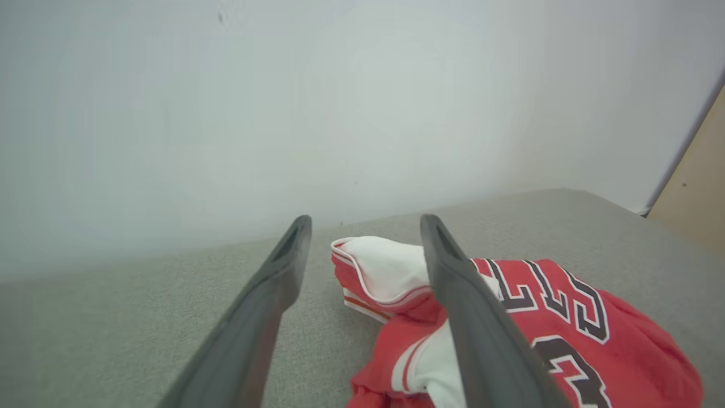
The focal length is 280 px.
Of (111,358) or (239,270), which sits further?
(239,270)

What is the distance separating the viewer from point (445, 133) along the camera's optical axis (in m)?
0.523

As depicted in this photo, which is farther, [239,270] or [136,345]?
[239,270]

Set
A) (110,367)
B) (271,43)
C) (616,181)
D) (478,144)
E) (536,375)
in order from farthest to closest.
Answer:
1. (616,181)
2. (478,144)
3. (271,43)
4. (110,367)
5. (536,375)

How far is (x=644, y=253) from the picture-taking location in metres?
0.360

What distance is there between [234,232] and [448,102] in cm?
44.6

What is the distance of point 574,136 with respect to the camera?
2.140 feet

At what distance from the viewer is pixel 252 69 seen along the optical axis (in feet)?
1.197

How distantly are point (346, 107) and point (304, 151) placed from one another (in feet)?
0.317

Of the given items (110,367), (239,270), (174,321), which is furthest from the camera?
(239,270)

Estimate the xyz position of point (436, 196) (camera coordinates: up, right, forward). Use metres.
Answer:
(0.041, 0.160, 0.589)

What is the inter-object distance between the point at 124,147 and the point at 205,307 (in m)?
0.278

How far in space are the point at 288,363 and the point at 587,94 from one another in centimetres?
80.2

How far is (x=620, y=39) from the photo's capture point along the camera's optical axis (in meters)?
0.562

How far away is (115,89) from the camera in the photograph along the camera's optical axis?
32.0 cm

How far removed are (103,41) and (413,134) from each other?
0.449 m

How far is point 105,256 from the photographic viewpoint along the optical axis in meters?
0.402

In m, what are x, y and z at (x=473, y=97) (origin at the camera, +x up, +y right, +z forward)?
(0.223, 0.208, 0.508)

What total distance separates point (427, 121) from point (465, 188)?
19.4 centimetres

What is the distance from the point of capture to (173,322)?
21.6 centimetres

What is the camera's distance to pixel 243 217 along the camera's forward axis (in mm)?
455

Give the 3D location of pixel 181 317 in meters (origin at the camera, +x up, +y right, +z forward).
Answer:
(-0.085, -0.152, 0.221)

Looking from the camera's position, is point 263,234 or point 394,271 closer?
point 394,271
